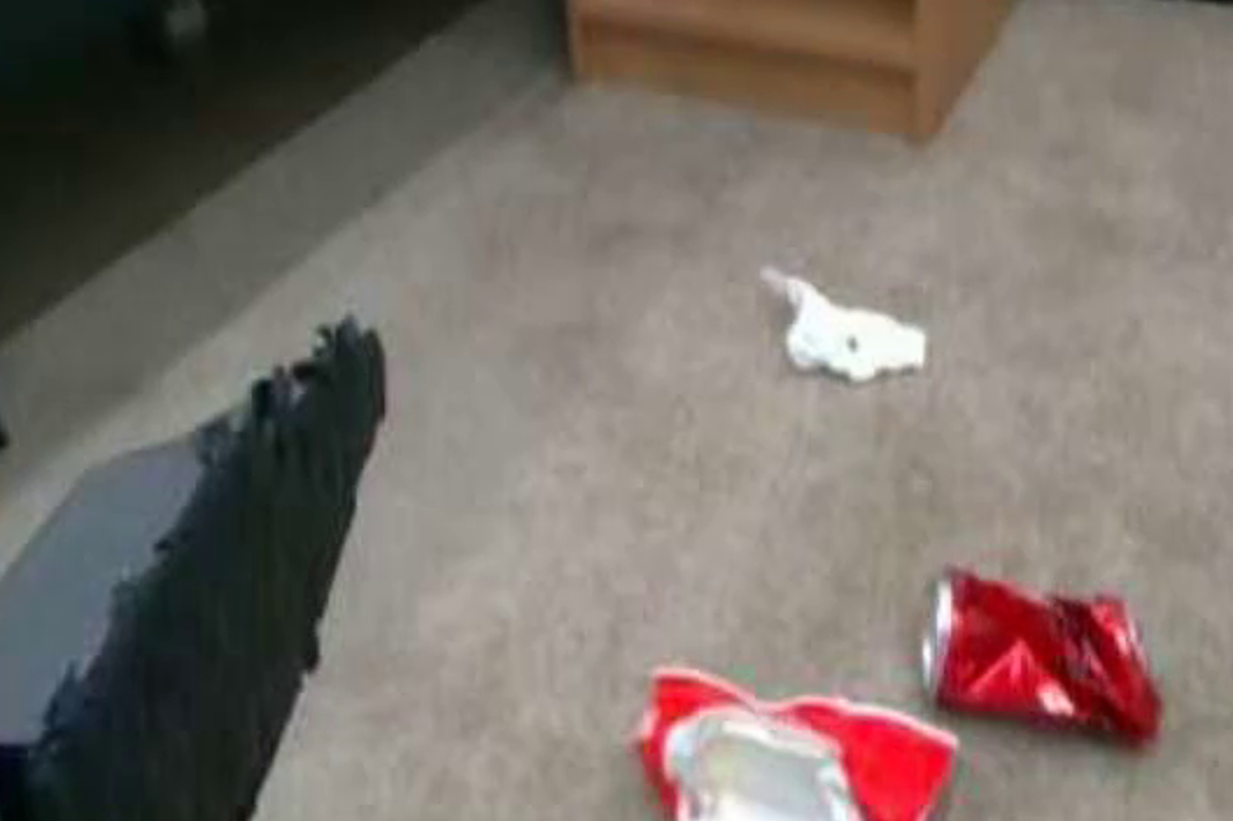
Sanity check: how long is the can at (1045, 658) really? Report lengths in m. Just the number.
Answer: 0.113
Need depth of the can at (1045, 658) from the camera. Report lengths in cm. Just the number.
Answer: 58.1
